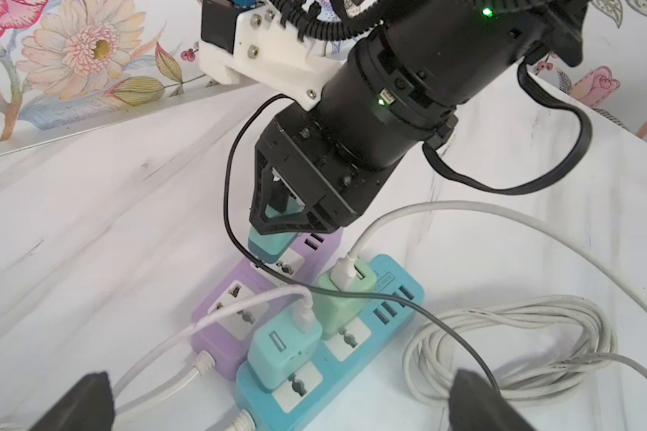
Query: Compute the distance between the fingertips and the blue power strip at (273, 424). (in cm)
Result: 18.8
